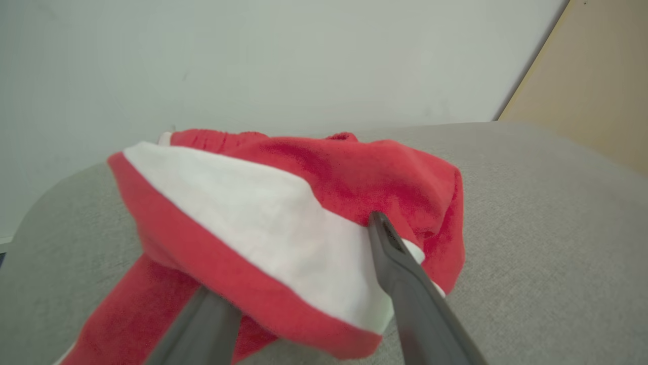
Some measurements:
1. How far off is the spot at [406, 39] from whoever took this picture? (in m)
About 0.544 meters.
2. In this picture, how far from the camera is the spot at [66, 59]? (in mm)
It's about 316 millimeters away.
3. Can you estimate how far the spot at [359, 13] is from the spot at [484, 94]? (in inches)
roughly 23.3 inches
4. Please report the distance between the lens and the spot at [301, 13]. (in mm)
Estimated at 420 millimeters.
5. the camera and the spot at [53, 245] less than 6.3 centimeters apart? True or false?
false
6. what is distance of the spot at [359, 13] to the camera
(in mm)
It's roughly 462 millimeters from the lens.
